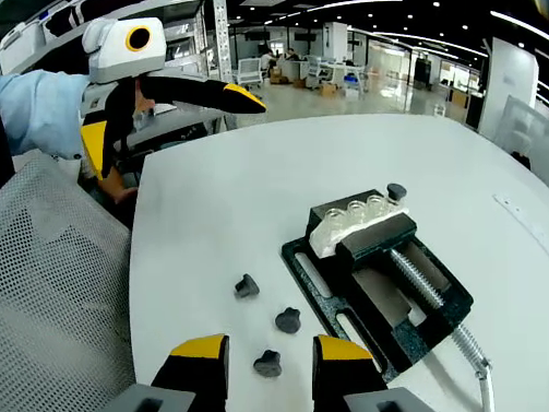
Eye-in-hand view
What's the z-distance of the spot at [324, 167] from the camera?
Approx. 343 millimeters.

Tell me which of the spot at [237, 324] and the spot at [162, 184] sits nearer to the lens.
The spot at [237, 324].

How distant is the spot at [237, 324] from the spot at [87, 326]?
Approx. 149 millimeters.

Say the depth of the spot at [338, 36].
Approx. 3643 millimeters.

